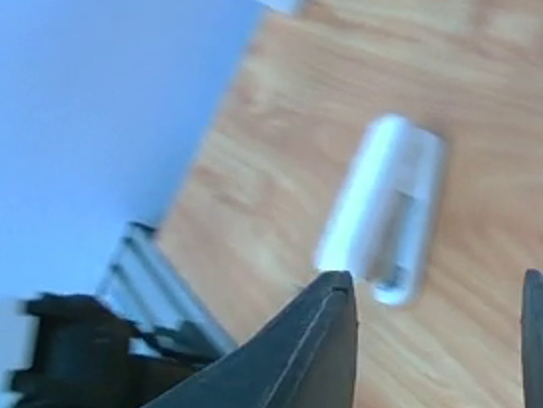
Question: nearer the camera? the spot at pixel x=315, y=371 or the spot at pixel x=54, y=403
Answer: The spot at pixel x=315, y=371 is in front.

Question: What distance separates the spot at pixel x=291, y=259 from the camera in centimeters? Round it.
Answer: The spot at pixel x=291, y=259 sits about 62 centimeters away.

Question: please estimate depth for the spot at pixel x=88, y=190
Give it in centimeters. Round it.
Answer: It's roughly 87 centimeters from the lens.

Question: Please determine whether the spot at pixel x=432, y=265 is closer to the camera than the spot at pixel x=279, y=291. Return a boolean.
Answer: True

Question: The spot at pixel x=54, y=403 is how far from the spot at pixel x=333, y=188 in centimeters? Round it.
Answer: 22 centimeters or so.

